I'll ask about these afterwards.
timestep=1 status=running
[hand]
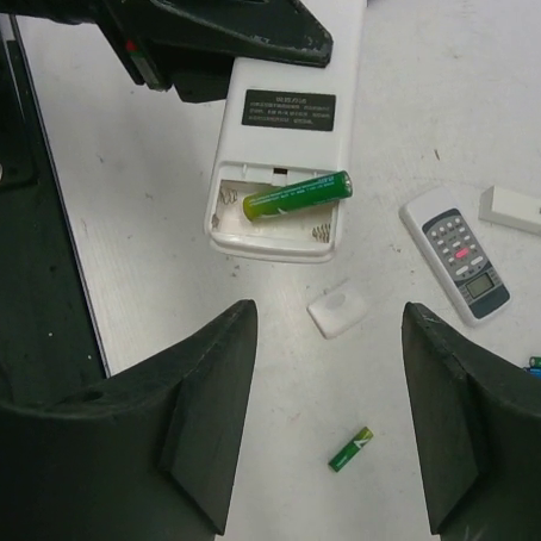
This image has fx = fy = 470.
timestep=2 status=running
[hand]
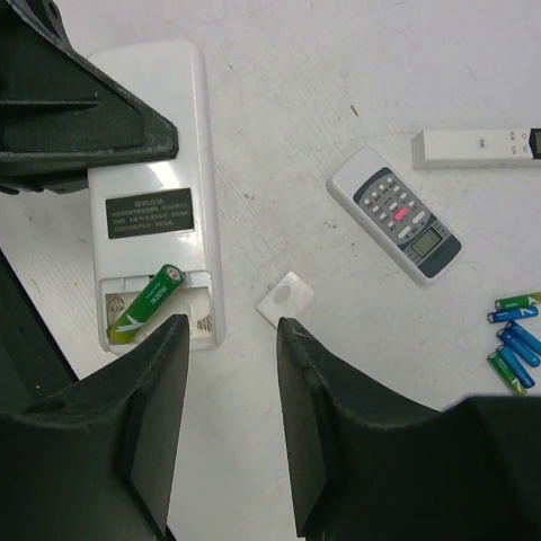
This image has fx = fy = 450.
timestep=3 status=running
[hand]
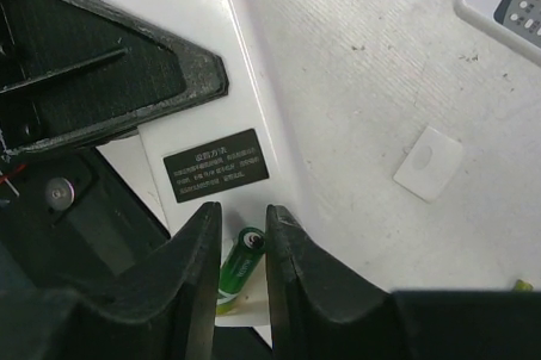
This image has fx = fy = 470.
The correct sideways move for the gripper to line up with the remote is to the right.
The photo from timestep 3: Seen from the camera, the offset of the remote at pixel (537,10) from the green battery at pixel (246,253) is 19.0 centimetres right, 12.6 centimetres up and 15.4 centimetres forward.
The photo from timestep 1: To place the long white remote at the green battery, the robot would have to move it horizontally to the left in the image.
